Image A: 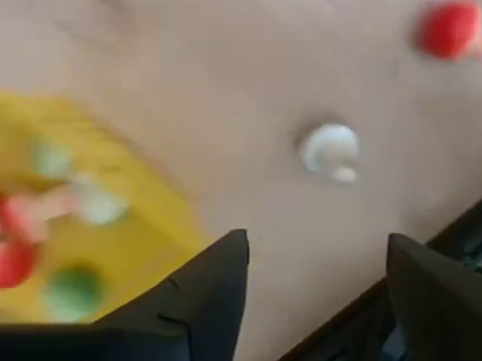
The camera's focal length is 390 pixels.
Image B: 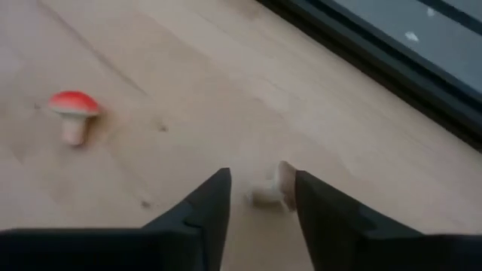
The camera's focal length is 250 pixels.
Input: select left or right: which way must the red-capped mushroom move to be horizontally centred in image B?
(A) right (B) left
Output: A
